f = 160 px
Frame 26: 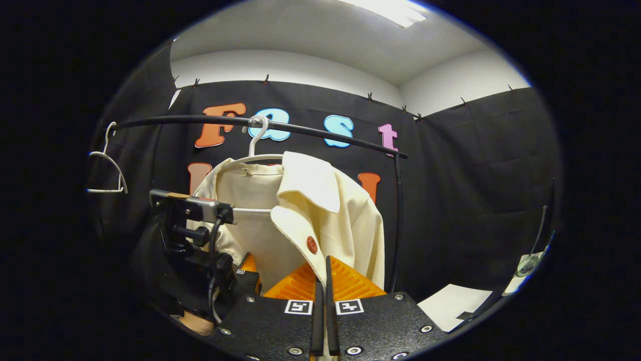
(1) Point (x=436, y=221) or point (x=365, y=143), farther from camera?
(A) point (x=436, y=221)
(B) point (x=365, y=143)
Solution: (A) point (x=436, y=221)
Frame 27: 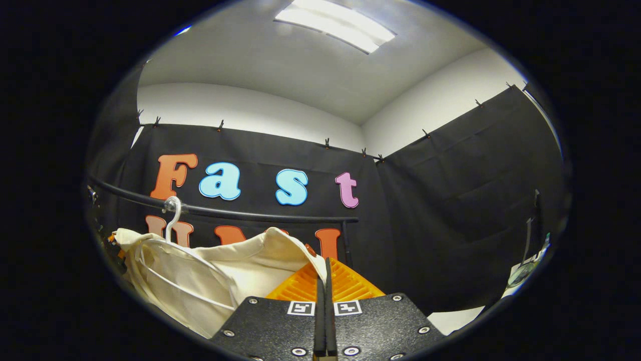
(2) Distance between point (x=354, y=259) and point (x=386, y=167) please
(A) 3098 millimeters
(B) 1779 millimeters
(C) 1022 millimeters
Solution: (C) 1022 millimeters
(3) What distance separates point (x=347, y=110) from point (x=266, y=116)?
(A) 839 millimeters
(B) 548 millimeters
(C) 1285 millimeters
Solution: (C) 1285 millimeters
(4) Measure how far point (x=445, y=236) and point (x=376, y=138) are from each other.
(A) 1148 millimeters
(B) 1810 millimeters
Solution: (B) 1810 millimeters
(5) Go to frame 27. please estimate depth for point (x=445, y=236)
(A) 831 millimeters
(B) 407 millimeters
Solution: (A) 831 millimeters
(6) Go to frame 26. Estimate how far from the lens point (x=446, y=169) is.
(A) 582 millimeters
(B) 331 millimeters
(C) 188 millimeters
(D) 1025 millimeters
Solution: (D) 1025 millimeters
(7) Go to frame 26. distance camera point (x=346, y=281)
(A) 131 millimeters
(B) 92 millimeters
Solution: (B) 92 millimeters
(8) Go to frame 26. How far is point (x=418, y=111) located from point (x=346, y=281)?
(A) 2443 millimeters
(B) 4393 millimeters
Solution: (A) 2443 millimeters
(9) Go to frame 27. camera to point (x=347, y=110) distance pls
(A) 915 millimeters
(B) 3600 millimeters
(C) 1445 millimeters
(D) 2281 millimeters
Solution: (D) 2281 millimeters
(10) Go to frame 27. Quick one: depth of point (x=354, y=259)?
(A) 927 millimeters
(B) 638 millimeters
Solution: (A) 927 millimeters
